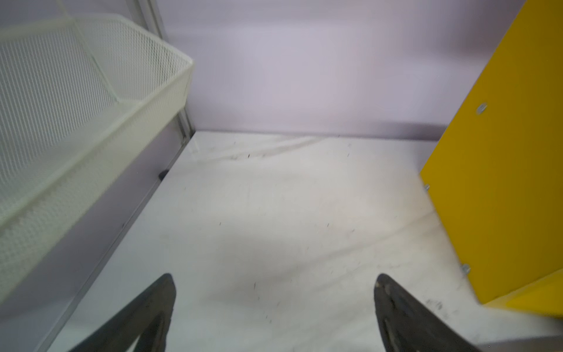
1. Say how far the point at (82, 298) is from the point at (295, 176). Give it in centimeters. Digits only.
32.8
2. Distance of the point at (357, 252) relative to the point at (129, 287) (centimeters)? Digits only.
29.3
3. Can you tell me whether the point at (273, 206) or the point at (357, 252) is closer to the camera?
point at (357, 252)
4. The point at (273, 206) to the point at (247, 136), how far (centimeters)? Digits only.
20.2
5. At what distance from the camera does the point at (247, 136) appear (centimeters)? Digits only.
46.3
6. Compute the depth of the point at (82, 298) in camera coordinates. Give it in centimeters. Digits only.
23.8
